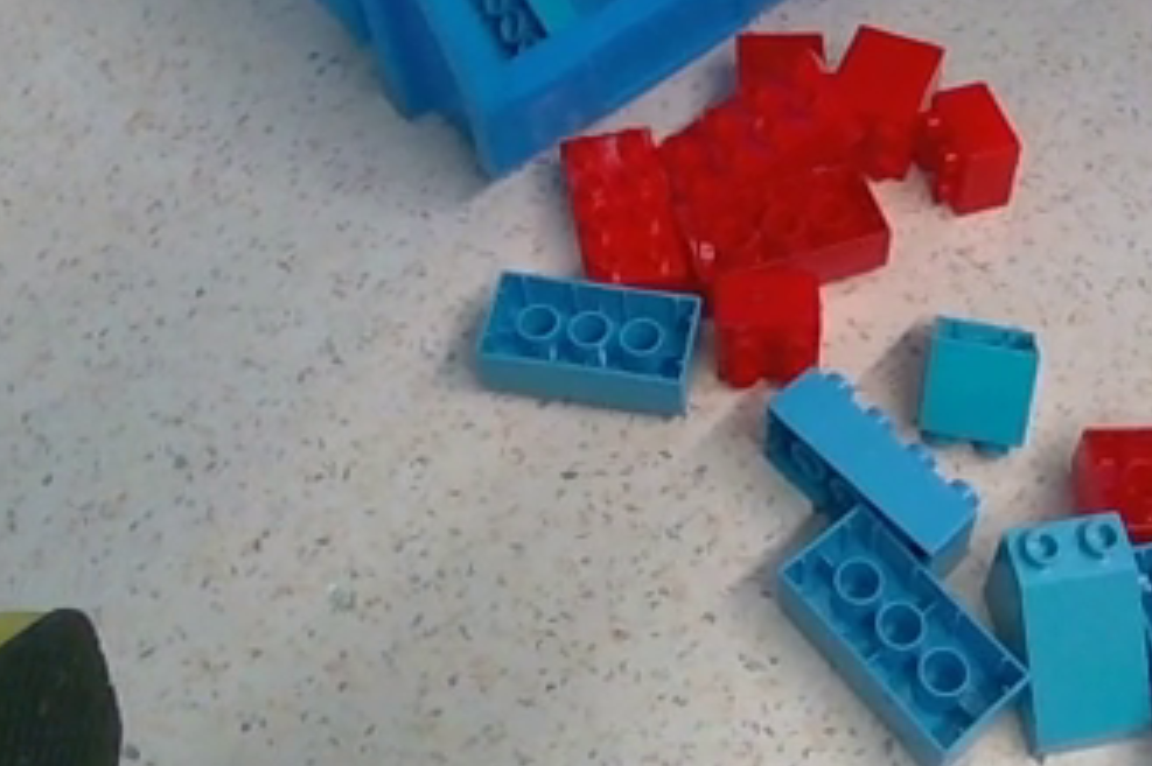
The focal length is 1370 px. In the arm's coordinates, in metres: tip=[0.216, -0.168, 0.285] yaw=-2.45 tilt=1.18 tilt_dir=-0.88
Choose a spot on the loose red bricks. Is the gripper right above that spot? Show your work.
Loose red bricks: at (779, 176)
Where the gripper would land: below the picture
Error right in the picture ~ 0.005 m
Error up in the picture ~ 0.259 m
Picture right, in the arm's axes = (cos(yaw), sin(yaw)) = (cos(-2.45), sin(-2.45)) = (-0.770, -0.638)
Picture up, in the arm's axes = (-sin(yaw), cos(yaw)) = (0.638, -0.770)
Move = error right * picture right + error up * picture up = 0.005 * (-0.770, -0.638) + 0.259 * (0.638, -0.770) = (0.161, -0.203) m
Goal = tip + move = (0.216, -0.168) + (0.161, -0.203) = (0.377, -0.371) m
Length of the move = sqrt(0.161**2 + (-0.203)**2) = 0.259 m
Lined up (within 0.02 m)? 0.259 >= 0.02, so no
